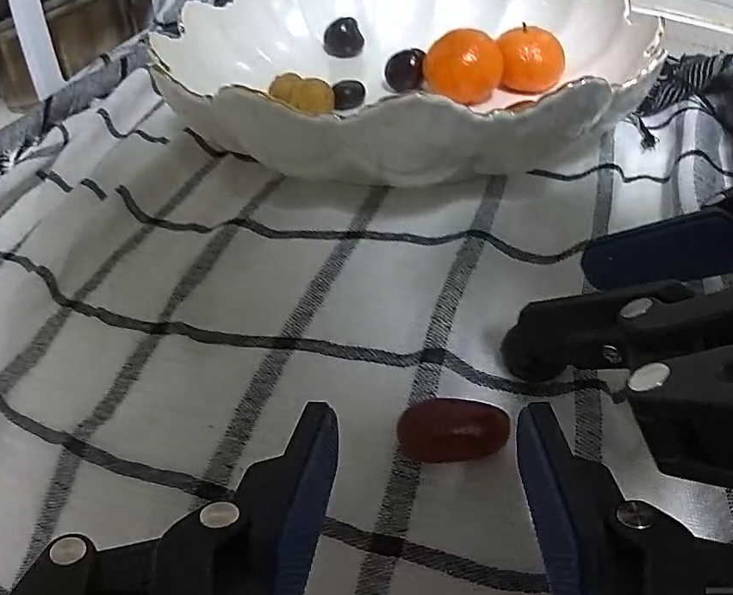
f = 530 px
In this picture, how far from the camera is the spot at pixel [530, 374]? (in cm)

16.3 cm

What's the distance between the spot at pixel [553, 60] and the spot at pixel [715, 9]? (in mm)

189 mm

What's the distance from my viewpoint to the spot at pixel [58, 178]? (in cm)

28.4 cm

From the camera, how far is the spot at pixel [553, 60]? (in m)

0.273 m

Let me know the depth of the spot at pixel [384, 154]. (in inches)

7.4 in

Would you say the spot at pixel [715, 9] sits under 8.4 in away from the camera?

No

